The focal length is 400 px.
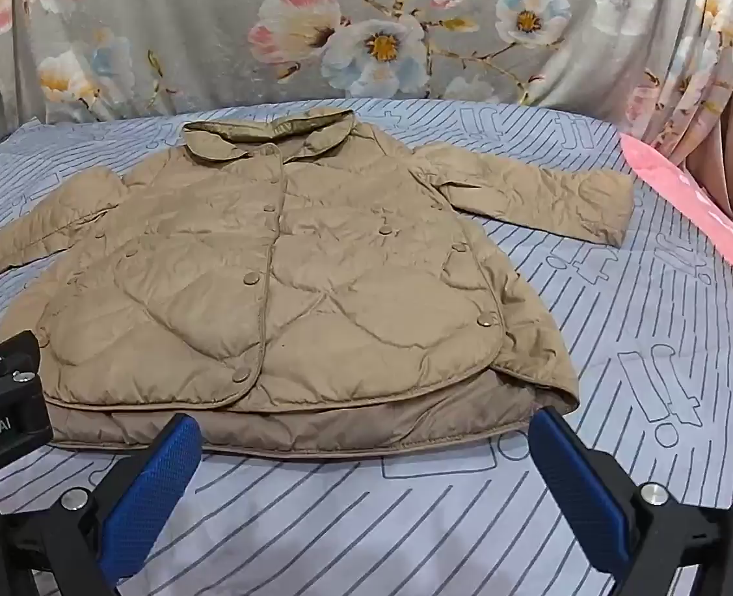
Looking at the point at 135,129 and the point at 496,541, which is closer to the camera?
the point at 496,541

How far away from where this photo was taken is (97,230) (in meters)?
0.424

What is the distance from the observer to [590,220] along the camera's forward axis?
46.4 cm

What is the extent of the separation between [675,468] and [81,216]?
724mm

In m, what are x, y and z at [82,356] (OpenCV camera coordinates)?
(-0.222, 0.047, 0.254)

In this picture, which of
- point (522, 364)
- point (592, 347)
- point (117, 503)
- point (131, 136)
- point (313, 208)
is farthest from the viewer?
point (131, 136)

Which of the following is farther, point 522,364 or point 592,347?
point 592,347

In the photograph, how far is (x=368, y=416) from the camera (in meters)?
0.242

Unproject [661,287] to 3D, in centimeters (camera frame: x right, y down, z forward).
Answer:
(36.0, -1.1, 39.0)

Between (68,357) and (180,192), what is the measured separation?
309 millimetres

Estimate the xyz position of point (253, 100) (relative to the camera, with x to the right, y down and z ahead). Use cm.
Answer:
(-23.8, -41.6, 74.7)

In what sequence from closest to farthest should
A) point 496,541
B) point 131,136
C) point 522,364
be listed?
point 496,541
point 522,364
point 131,136

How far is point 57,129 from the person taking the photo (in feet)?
2.096

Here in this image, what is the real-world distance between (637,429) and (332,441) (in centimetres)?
23.7

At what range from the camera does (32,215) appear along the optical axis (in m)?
0.453

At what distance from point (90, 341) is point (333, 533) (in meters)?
0.232

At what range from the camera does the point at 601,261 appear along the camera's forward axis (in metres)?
0.426

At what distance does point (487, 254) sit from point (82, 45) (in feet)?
2.937

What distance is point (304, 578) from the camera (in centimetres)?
18.0

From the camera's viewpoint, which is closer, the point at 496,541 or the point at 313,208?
the point at 496,541

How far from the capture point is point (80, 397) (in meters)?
0.229

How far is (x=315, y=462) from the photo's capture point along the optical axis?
24.3 centimetres

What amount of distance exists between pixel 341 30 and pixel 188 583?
822 millimetres
